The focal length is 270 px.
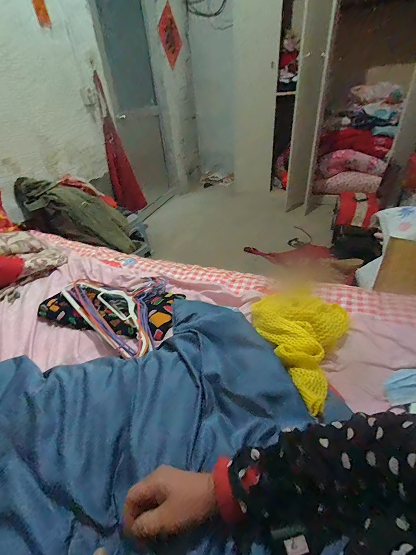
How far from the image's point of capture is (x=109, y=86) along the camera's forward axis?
6.725ft

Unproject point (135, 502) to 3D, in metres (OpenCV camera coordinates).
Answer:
(-0.089, 0.275, 0.330)

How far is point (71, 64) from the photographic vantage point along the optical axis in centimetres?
165.8

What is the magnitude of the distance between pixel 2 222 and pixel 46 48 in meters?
1.149

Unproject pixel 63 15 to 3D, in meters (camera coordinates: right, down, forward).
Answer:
(-0.854, -1.553, 1.597)

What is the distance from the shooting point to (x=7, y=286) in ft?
2.992

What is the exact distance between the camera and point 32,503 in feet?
1.240

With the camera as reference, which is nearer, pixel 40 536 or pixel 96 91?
pixel 40 536

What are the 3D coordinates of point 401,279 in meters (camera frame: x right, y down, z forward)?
(1.157, 0.012, 1.613)

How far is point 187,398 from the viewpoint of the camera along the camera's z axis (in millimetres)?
471

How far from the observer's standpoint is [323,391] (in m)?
0.502

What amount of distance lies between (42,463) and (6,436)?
3.20 inches

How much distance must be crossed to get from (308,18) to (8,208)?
2.497 meters

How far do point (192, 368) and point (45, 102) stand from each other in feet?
6.026

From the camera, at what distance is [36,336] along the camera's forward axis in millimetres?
745

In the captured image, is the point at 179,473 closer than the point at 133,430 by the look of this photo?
Yes

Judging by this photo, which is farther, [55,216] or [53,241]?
[55,216]

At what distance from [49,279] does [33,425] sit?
60.8 centimetres

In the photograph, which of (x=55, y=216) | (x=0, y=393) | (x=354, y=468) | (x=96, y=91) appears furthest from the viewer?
(x=96, y=91)

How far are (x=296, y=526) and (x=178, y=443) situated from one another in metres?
0.185

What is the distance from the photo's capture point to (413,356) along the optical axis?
0.618m

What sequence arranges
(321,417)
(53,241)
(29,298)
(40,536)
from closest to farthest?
1. (40,536)
2. (321,417)
3. (29,298)
4. (53,241)

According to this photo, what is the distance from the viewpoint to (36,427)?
1.452ft
